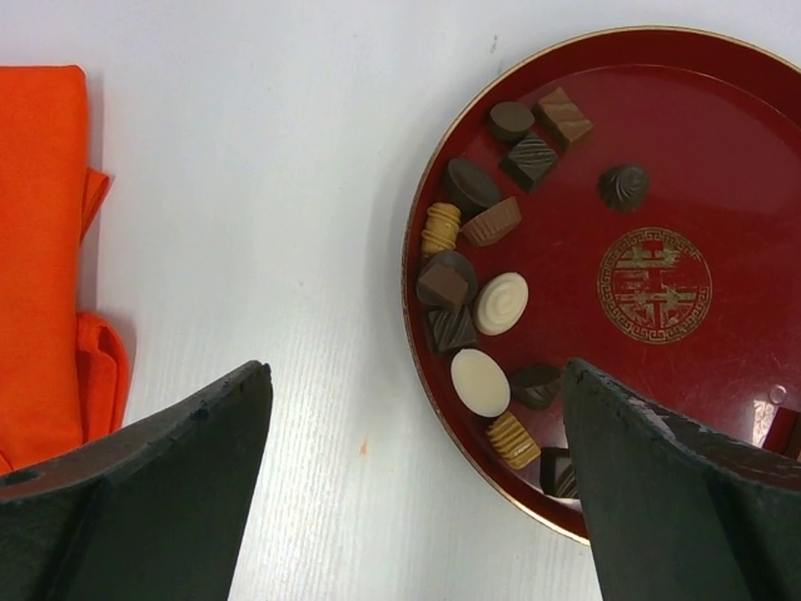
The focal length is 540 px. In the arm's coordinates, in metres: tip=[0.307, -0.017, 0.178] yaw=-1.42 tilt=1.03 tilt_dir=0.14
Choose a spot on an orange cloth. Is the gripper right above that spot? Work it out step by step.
Orange cloth: at (5, 368)
Where the gripper would land: (413, 377)
Gap right in the picture: about -0.221 m
Gap up in the picture: about 0.005 m
Picture right, in the arm's axes = (cos(yaw), sin(yaw)) = (cos(-1.42), sin(-1.42)) = (0.150, -0.989)
Picture up, in the arm's axes = (-sin(yaw), cos(yaw)) = (0.989, 0.150)
Move = gap right * picture right + gap up * picture up = -0.221 * (0.150, -0.989) + 0.005 * (0.989, 0.150) = (-0.028, 0.219) m
Goal = tip + move = (0.307, -0.017) + (-0.028, 0.219) = (0.279, 0.202) m
Distance to move = sqrt((-0.028)^2 + 0.219^2) = 0.221 m
Lined up (within 0.02 m)? 0.221 >= 0.02, so no
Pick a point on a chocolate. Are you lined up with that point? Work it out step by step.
Chocolate: at (528, 162)
Where the gripper would land: (413, 377)
Gap right in the picture: about 0.067 m
Gap up in the picture: about 0.123 m
Picture right, in the arm's axes = (cos(yaw), sin(yaw)) = (cos(-1.42), sin(-1.42)) = (0.150, -0.989)
Picture up, in the arm's axes = (-sin(yaw), cos(yaw)) = (0.989, 0.150)
Move = gap right * picture right + gap up * picture up = 0.067 * (0.150, -0.989) + 0.123 * (0.989, 0.150) = (0.132, -0.048) m
Goal = tip + move = (0.307, -0.017) + (0.132, -0.048) = (0.439, -0.065) m
Distance to move = sqrt(0.132^2 + (-0.048)^2) = 0.140 m
Lined up (within 0.02 m)? 0.140 >= 0.02, so no
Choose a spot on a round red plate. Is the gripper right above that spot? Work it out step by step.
Round red plate: at (786, 322)
Where the gripper would land: (413, 377)
Gap right in the picture: about 0.224 m
Gap up in the picture: about 0.031 m
Picture right, in the arm's axes = (cos(yaw), sin(yaw)) = (cos(-1.42), sin(-1.42)) = (0.150, -0.989)
Picture up, in the arm's axes = (-sin(yaw), cos(yaw)) = (0.989, 0.150)
Move = gap right * picture right + gap up * picture up = 0.224 * (0.150, -0.989) + 0.031 * (0.989, 0.150) = (0.064, -0.217) m
Goal = tip + move = (0.307, -0.017) + (0.064, -0.217) = (0.371, -0.234) m
Distance to move = sqrt(0.064^2 + (-0.217)^2) = 0.226 m
Lined up (within 0.02 m)? 0.226 >= 0.02, so no
